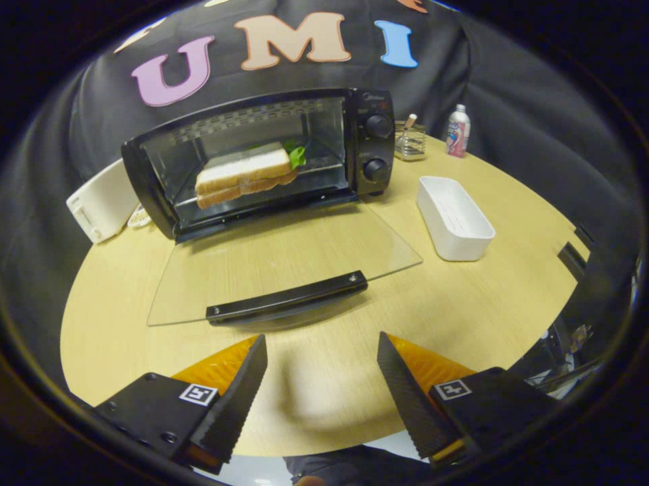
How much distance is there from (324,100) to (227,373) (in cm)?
29.9

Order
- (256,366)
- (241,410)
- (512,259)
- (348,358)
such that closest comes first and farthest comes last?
(241,410) < (256,366) < (348,358) < (512,259)

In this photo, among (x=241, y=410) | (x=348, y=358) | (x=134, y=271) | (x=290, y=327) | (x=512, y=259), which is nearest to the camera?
(x=241, y=410)

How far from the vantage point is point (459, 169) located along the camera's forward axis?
445 millimetres

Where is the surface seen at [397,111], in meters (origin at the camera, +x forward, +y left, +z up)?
(0.678, -0.282, 0.586)

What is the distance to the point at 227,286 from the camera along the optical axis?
0.231 metres

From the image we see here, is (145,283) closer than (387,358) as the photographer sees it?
No

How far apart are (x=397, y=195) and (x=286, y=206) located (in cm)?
18.7

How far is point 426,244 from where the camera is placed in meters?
0.261

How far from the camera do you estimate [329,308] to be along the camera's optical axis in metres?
0.204

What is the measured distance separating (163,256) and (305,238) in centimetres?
23.0

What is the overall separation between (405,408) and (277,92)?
314 millimetres

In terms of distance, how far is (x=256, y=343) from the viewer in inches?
4.76

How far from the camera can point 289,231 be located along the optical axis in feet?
0.973

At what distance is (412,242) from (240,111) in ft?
0.893

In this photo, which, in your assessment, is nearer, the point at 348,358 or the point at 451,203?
the point at 348,358

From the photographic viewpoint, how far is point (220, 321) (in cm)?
16.1

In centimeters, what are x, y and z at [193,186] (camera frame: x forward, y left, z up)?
(31.6, 21.9, 11.1)

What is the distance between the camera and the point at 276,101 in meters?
0.191

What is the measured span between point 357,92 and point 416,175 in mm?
267

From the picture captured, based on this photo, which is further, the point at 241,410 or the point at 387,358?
the point at 387,358

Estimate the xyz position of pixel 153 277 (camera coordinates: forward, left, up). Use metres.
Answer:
(0.248, 0.250, -0.055)

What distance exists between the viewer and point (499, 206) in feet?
1.048
